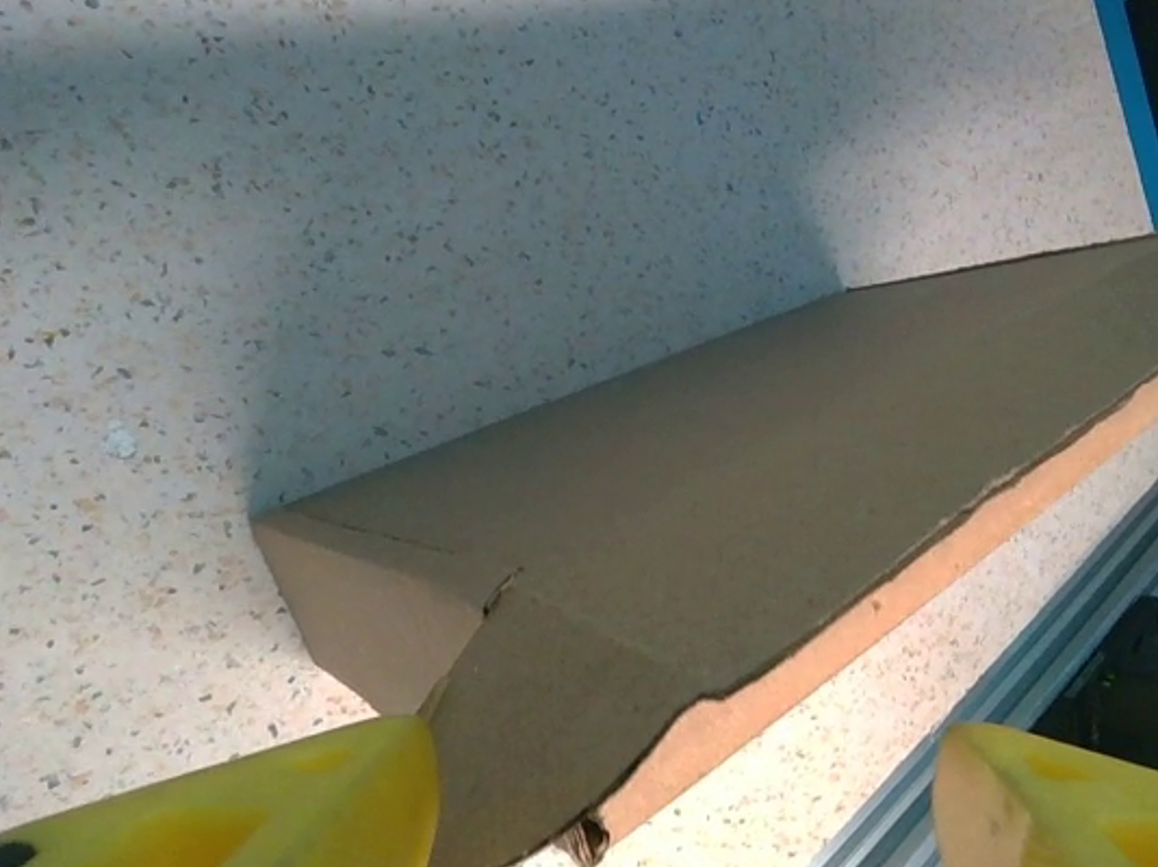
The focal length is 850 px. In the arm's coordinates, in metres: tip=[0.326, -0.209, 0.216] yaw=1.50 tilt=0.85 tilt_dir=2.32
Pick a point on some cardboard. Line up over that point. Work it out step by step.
Cardboard: pixel (621, 555)
Spot straight below the gripper: (415, 673)
Error right in the picture: about 0.014 m
Error up in the picture: about 0.022 m
Picture right, in the arm's axes = (cos(yaw), sin(yaw)) = (cos(1.50), sin(1.50)) = (0.071, 0.997)
Picture up, in the arm's axes = (-sin(yaw), cos(yaw)) = (-0.997, 0.071)
Move = error right * picture right + error up * picture up = 0.014 * (0.071, 0.997) + 0.022 * (-0.997, 0.071) = (-0.021, 0.016) m
Target = tip + move = (0.326, -0.209) + (-0.021, 0.016) = (0.305, -0.193) m
Length of the move = sqrt((-0.021)^2 + 0.016^2) = 0.026 m
Lined up before moving (within 0.02 m)? 0.026 >= 0.02, so no
